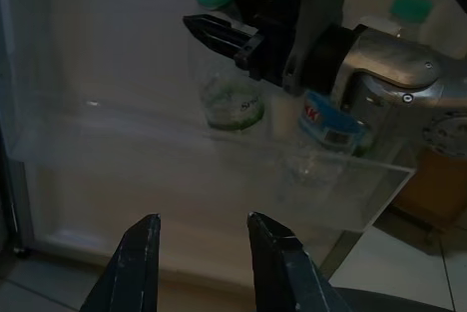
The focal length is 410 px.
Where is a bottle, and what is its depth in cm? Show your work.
Position in the image: (410, 9)
Opposite edges: (390, 8), (424, 21)
Size in the image = √((424 − 390)² + (21 − 8)²) = 36 px
Real size ≈ 2.9 cm
Depth = focal length × real size ÷ size in the image = 410 × 2.9 ÷ 36 = 33.0 cm
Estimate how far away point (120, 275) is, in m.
0.08
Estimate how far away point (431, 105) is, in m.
0.25
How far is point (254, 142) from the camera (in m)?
0.43
